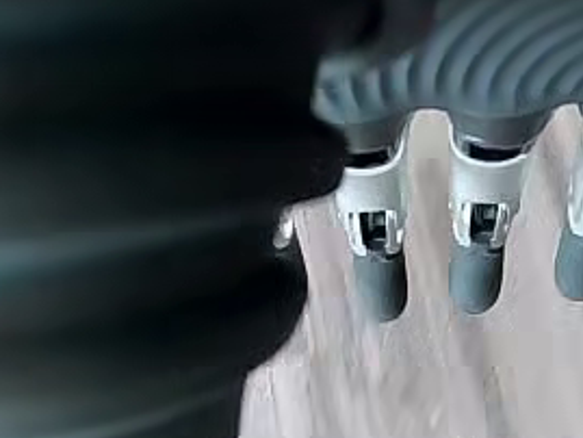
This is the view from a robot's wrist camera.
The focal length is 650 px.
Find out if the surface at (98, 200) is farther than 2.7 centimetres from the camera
Yes

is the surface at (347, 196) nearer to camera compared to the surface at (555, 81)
No

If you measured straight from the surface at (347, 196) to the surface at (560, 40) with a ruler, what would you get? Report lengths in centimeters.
8.3

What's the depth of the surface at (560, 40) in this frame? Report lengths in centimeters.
7.7

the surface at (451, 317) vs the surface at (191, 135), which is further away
surface at (451, 317)

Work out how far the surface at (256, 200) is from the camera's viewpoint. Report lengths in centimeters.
5.7

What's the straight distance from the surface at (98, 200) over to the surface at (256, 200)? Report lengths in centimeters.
1.2

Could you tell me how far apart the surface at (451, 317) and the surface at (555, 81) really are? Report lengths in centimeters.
63.5

